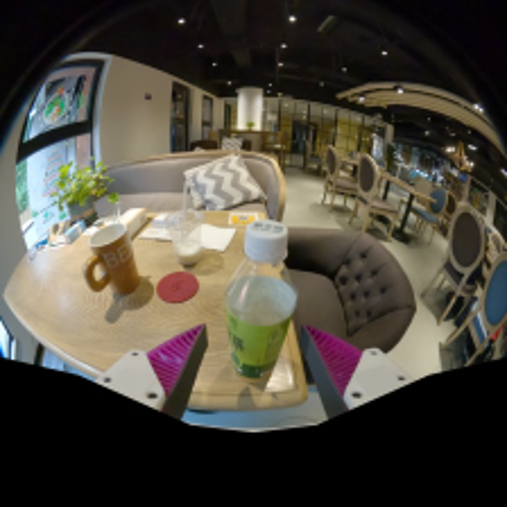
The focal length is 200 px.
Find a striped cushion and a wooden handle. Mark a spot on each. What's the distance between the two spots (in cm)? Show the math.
Striped cushion: pixel (227, 184), depth ≈ 126.0 cm
Wooden handle: pixel (93, 284), depth ≈ 26.4 cm
Gap across the image ≈ 52.2 cm
Depth gap = 126.0 − 26.4 = 99.6 cm
Straight-line distance = √(gap across the image² + depth gap²) = √(52.2² + 99.6²) = 112.4 cm
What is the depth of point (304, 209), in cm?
275.8
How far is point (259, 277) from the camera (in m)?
0.138
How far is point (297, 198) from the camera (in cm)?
317.5
